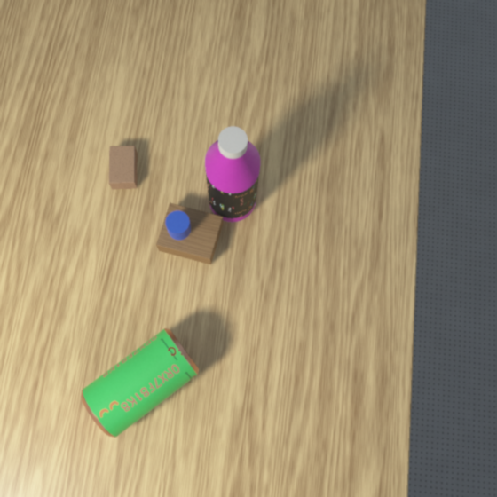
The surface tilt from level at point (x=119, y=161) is 0 deg.
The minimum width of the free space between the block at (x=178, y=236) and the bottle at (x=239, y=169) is 0.4 centimetres.
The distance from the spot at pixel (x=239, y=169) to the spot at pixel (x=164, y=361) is 22.7 centimetres.
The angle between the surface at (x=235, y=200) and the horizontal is 90 deg.
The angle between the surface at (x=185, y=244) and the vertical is 89 deg.
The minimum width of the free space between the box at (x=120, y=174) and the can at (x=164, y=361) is 19.5 centimetres.
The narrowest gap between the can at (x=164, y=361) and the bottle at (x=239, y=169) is 15.9 centimetres.
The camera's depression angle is 75 deg.
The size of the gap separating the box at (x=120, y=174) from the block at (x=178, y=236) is 5.6 centimetres.
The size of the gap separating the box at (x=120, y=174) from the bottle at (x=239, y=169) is 9.6 centimetres.
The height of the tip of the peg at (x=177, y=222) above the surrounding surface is 2.8 centimetres.
